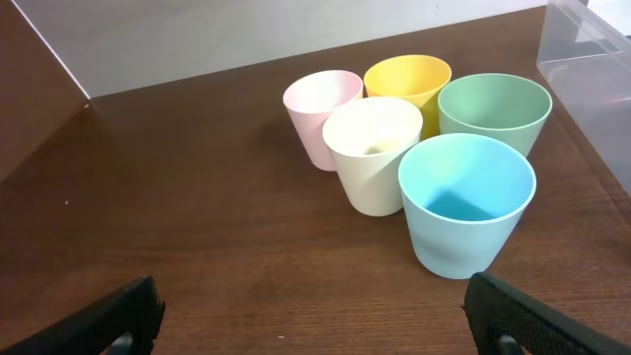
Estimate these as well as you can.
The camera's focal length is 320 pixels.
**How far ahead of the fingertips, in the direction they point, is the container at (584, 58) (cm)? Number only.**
24.3

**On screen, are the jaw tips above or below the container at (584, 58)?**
below

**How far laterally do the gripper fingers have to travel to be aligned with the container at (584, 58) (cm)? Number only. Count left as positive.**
-24.8

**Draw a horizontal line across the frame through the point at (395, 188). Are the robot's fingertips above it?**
no

